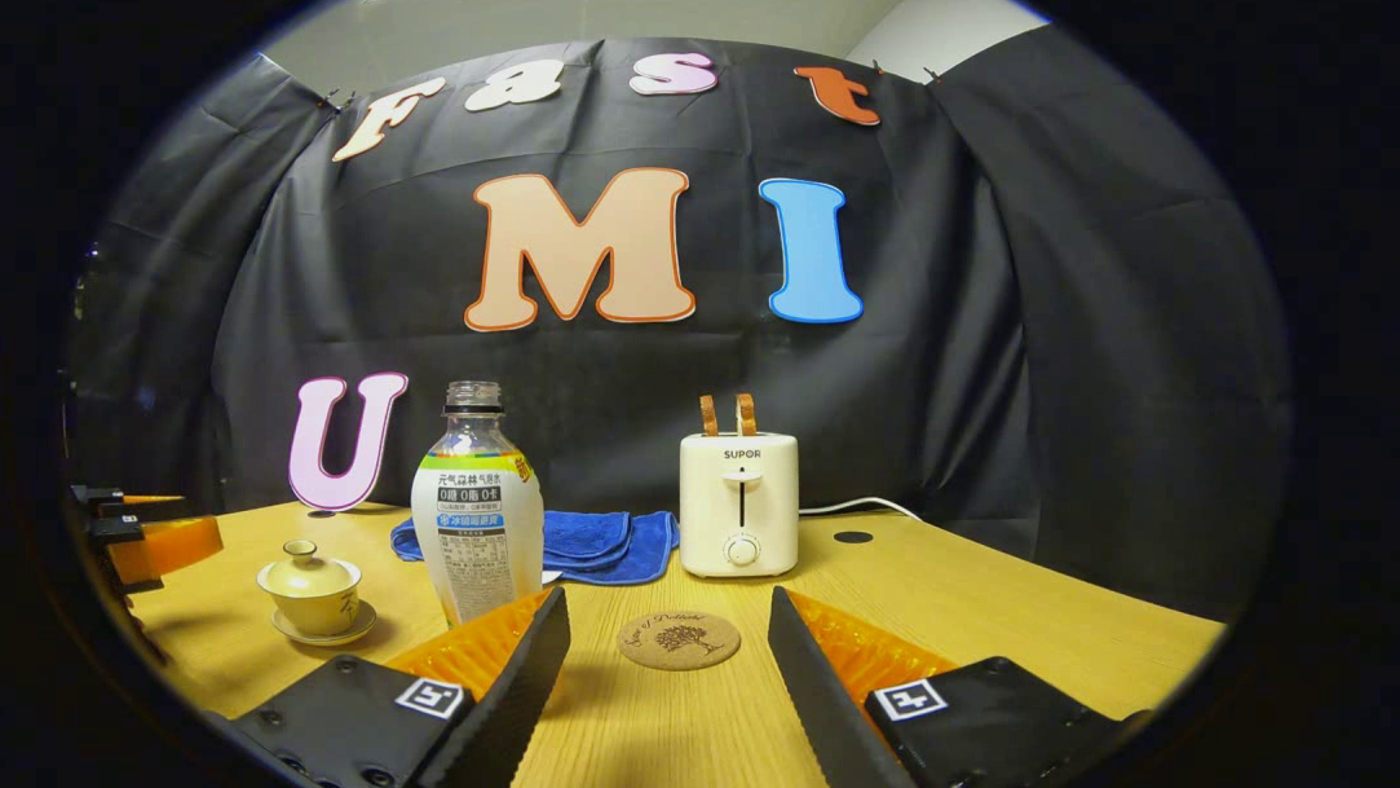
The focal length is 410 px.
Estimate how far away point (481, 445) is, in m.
0.171
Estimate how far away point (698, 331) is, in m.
0.637
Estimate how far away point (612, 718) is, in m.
0.182
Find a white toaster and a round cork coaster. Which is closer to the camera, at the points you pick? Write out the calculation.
White toaster: pixel (737, 469), depth ≈ 40.6 cm
Round cork coaster: pixel (674, 641), depth ≈ 27.8 cm
Compare the depths: 27.8 < 40.6
Closer: round cork coaster
